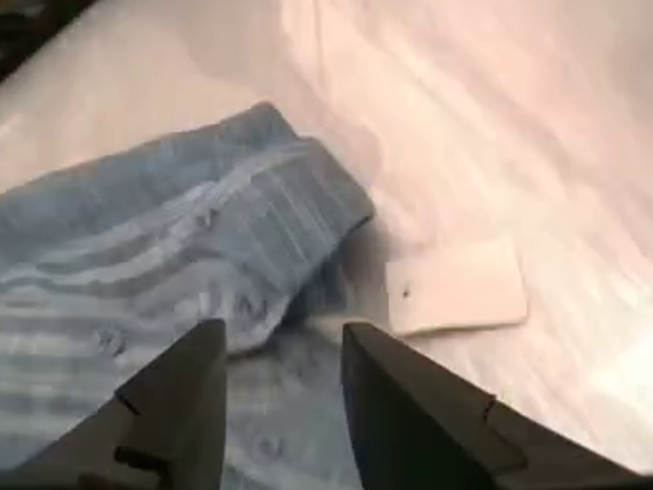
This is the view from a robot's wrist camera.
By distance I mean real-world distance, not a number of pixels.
| point-to-point distance point (318, 445)–point (313, 334) | 4.7 cm |
| range to point (305, 240) | 24.8 cm |
| point (318, 445) camera distance | 24.2 cm |
| range to point (491, 43) | 31.2 cm |
